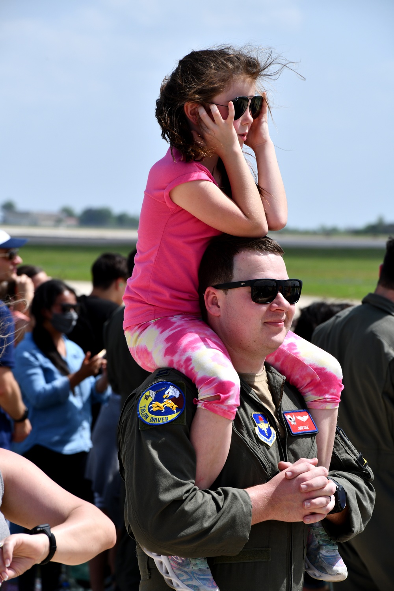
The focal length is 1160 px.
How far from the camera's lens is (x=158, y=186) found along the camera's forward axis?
4.25 metres

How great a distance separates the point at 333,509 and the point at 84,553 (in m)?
0.97

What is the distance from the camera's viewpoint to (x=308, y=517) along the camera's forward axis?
391 cm

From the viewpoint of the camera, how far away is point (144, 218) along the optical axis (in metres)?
4.43

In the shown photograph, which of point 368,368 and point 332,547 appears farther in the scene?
point 368,368

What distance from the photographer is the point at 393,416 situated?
7.38m

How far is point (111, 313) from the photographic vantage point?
40.3 feet

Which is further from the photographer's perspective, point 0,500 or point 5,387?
point 5,387

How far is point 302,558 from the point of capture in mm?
4230

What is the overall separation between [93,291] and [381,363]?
6140 millimetres

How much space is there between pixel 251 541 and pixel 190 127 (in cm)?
154

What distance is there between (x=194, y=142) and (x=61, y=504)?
5.08 feet

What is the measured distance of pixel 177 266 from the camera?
4.32 metres

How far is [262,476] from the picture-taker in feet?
13.2

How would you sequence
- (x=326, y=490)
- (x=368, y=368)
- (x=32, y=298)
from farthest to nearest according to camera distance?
(x=32, y=298) → (x=368, y=368) → (x=326, y=490)

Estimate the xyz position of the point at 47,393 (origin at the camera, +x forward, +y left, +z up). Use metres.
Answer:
(9.99, 1.30, -0.85)

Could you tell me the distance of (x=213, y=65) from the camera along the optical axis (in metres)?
4.23

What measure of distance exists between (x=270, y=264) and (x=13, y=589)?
6.45 meters

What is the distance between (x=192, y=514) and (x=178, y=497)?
7 centimetres

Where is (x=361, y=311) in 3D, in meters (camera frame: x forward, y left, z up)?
(8.07, -1.15, -0.11)

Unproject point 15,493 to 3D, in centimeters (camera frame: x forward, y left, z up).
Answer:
(456, 72, -78)

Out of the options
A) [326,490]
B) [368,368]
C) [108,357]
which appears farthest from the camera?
[108,357]

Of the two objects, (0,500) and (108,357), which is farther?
(108,357)
